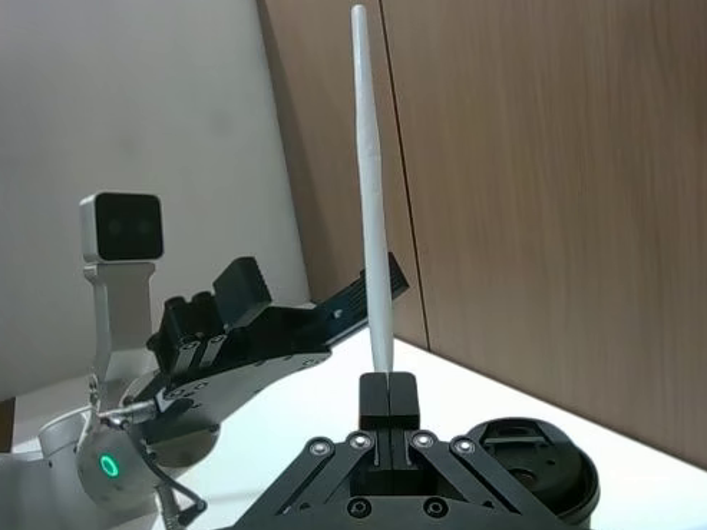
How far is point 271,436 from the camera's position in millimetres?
601

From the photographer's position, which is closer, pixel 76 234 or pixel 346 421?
pixel 346 421

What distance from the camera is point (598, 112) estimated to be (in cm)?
44.1

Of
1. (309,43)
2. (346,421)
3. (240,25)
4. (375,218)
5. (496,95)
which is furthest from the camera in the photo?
(240,25)

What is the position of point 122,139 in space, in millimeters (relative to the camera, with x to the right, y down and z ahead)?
(-352, -192, 855)

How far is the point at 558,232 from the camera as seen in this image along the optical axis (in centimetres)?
51.2

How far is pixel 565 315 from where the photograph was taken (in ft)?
1.747

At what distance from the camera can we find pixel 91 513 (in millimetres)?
343

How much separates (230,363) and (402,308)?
54.9 centimetres

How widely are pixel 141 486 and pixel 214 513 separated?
193 mm

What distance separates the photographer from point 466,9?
1.732 feet

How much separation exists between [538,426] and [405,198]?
39.8cm

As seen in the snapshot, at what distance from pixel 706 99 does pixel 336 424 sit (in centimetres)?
44.1

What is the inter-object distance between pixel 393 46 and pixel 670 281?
1.267 ft

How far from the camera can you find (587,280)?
1.635 ft

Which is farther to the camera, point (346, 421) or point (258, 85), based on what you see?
point (258, 85)

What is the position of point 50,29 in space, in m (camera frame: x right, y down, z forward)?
(-0.426, -0.332, 0.784)

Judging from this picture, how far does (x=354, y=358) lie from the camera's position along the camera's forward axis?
74.3 centimetres

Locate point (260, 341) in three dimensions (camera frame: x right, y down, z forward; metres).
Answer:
(-0.043, 0.035, 0.259)

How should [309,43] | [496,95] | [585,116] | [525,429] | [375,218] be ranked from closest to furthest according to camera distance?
[375,218]
[525,429]
[585,116]
[496,95]
[309,43]

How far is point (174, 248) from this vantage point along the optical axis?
0.922 metres

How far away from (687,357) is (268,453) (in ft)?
1.284

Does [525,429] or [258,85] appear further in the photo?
[258,85]
